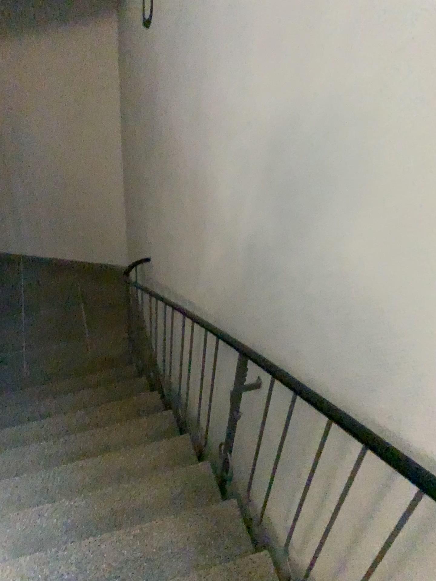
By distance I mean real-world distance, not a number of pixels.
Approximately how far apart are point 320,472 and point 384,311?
0.71 meters

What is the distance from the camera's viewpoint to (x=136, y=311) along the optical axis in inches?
159

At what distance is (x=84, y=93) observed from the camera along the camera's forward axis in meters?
4.57

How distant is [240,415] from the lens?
229cm

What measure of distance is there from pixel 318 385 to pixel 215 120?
1253 millimetres

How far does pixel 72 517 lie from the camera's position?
2.21m

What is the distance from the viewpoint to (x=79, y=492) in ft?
7.87

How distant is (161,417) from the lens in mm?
3211

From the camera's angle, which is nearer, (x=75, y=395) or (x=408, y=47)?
(x=408, y=47)

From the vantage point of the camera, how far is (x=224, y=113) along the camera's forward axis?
202 centimetres

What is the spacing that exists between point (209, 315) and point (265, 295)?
829 millimetres

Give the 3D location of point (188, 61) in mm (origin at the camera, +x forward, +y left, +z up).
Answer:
(2422, 144, 1118)

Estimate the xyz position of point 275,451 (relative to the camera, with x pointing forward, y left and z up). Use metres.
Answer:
(1.88, -0.22, -0.65)

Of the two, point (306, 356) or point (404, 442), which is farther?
point (306, 356)

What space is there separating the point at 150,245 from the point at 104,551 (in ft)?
8.49

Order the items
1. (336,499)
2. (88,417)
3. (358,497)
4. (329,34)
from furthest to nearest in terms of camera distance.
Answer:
(88,417), (336,499), (358,497), (329,34)

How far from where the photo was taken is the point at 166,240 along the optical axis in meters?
3.44

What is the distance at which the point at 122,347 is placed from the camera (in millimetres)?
4590

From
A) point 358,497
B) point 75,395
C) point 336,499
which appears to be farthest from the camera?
point 75,395

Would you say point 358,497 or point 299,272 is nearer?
point 358,497

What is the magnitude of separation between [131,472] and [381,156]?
208 centimetres

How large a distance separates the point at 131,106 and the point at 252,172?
2.92 metres

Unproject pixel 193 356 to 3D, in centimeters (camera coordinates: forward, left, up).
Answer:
(308, 15, -46)
